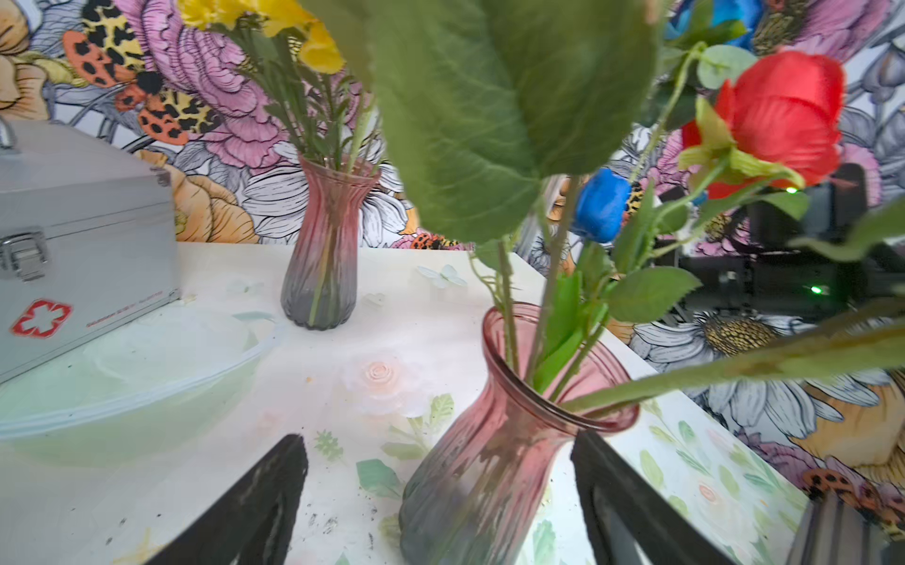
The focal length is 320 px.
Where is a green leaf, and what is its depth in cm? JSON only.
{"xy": [652, 289], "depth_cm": 18.0}
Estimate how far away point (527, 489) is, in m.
0.203
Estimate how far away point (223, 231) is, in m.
0.536
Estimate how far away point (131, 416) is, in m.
0.286
